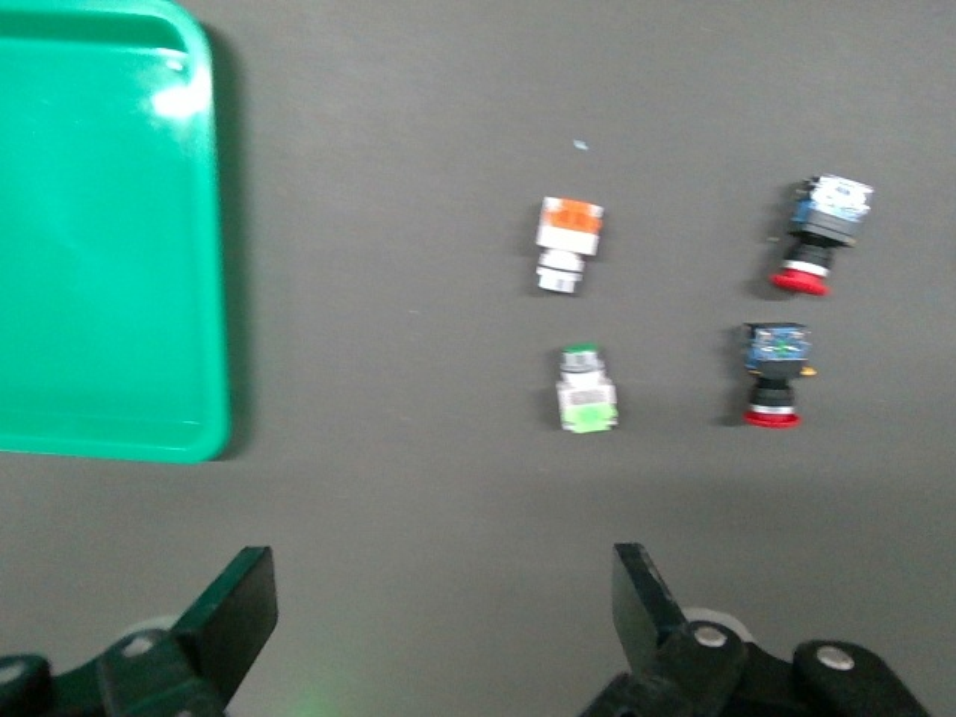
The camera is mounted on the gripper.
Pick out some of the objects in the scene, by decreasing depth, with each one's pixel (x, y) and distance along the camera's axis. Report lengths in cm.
green plastic tray: [112, 333]; 45.9 cm
white and green connector: [587, 399]; 42.5 cm
white and orange connector: [569, 230]; 39.8 cm

